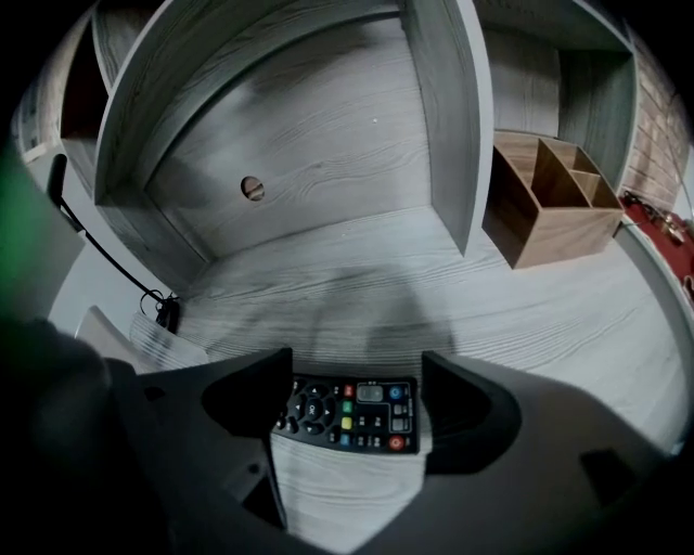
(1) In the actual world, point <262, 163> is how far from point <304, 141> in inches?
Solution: 3.2
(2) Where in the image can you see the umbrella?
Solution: Umbrella not found.
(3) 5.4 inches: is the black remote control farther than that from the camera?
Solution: Nope.
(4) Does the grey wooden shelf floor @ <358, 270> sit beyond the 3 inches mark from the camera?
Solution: Yep.
